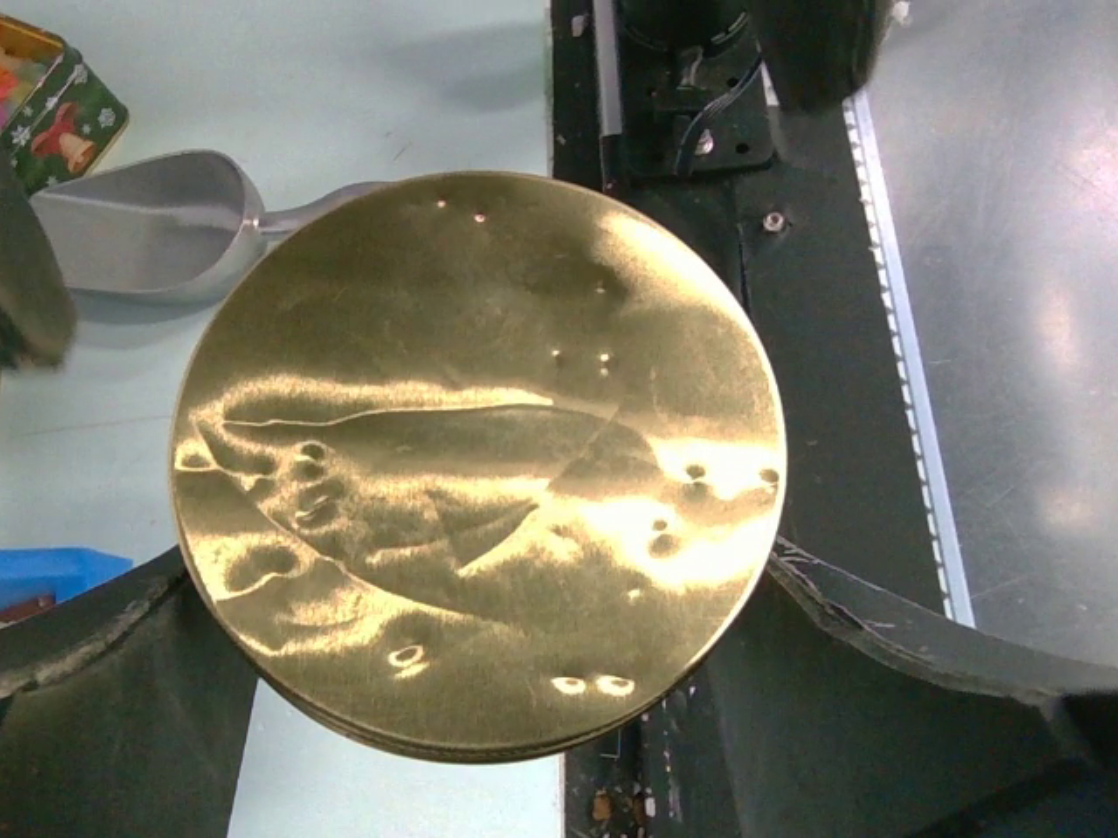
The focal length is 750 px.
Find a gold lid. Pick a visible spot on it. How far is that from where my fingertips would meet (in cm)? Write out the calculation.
Where the fingertips would meet: at (489, 510), depth ≈ 14.9 cm
Gold lid: at (477, 426), depth ≈ 9.8 cm
Ahead = object depth − fingertip depth = 9.8 − 14.9 = -5.1 cm
Right of the fingertips ≈ -0.1 cm
Down from the fingertips ≈ -1.7 cm
Total distance = √(ahead² + right² + down²) = √((-5.1)² + (-0.1)² + (-1.7)²) = 5.4 cm
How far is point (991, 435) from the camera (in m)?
0.305
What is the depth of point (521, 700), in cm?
8.6
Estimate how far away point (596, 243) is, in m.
0.109
